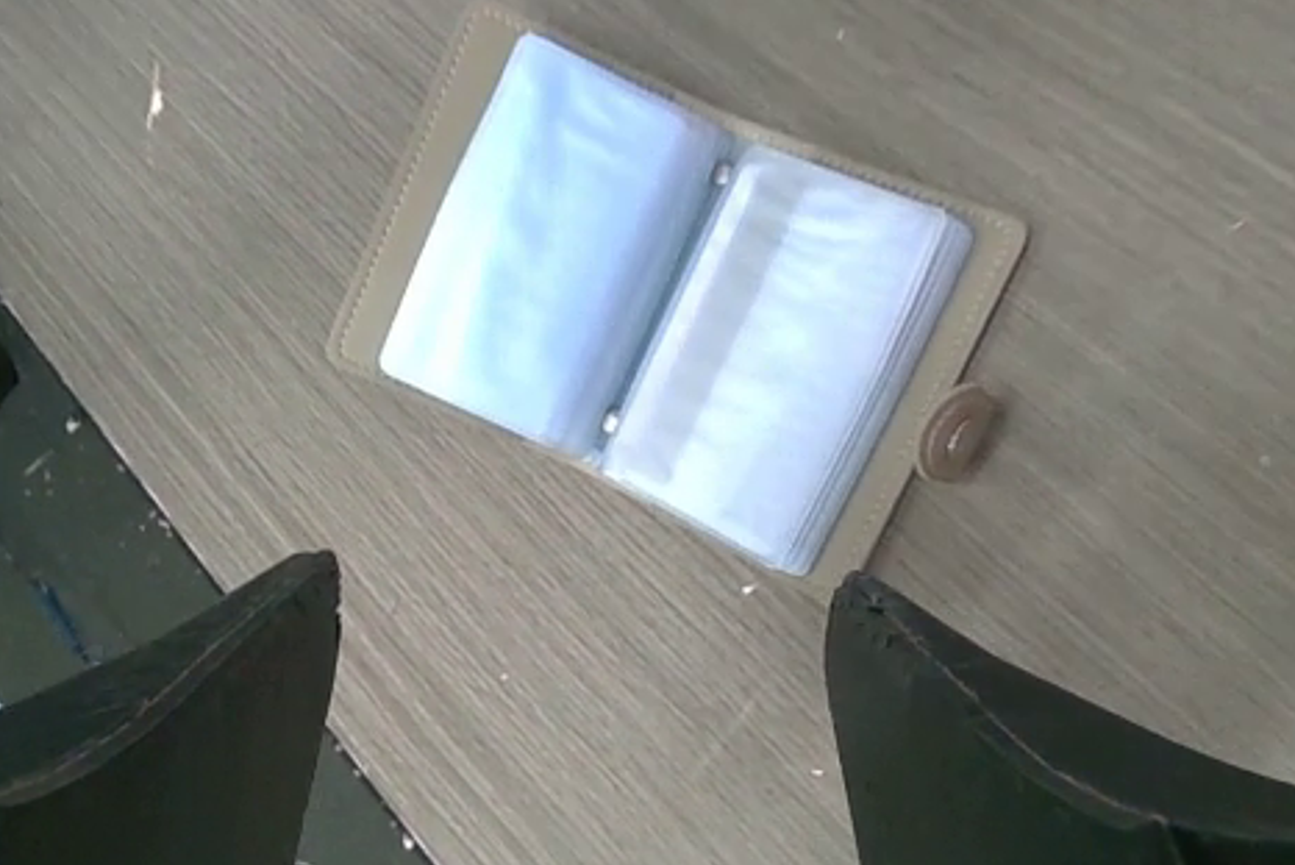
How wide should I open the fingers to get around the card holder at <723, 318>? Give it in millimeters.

The real width of the card holder at <723, 318> is roughly 99 mm.

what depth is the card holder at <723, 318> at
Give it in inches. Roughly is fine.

Seen from the camera, the card holder at <723, 318> lies at a depth of 11 in.

